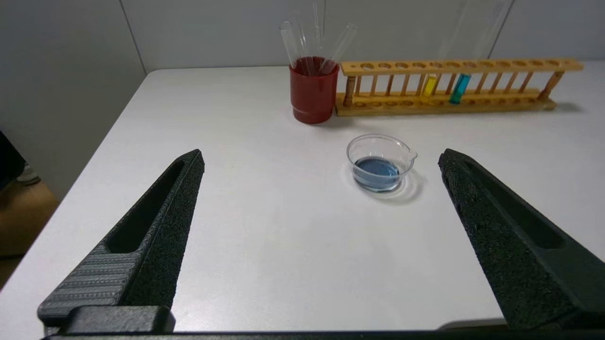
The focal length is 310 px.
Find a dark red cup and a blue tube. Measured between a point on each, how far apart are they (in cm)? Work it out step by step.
Dark red cup: at (312, 88), depth ≈ 48.0 cm
Blue tube: at (465, 77), depth ≈ 51.7 cm
Gap across the image ≈ 26.5 cm
Depth gap = 51.7 - 48.0 = 3.7 cm
Distance = sqrt(gap across the image^2 + depth gap^2) = sqrt(26.5^2 + 3.7^2) = 26.8 cm
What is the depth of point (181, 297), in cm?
29.7
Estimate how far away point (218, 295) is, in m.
0.299
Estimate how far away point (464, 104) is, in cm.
55.5
